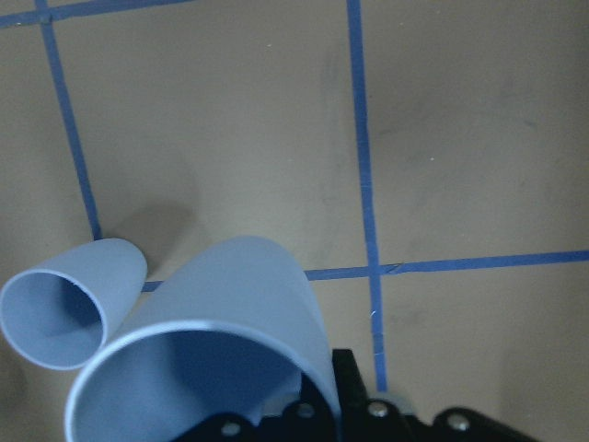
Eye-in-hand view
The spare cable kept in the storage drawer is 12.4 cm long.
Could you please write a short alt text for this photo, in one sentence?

Two light blue cups are near a dark gripper, above a grey surface marked with blue lines.

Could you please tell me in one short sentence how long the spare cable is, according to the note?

The spare cable is 12.4 cm long.

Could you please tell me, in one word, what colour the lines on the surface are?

Blue

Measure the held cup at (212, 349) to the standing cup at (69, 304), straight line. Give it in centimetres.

21.8

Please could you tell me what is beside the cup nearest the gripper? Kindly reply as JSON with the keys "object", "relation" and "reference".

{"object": "another light blue cup", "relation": "next to", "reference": "cup nearest the gripper"}

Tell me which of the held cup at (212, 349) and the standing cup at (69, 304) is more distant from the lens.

standing cup

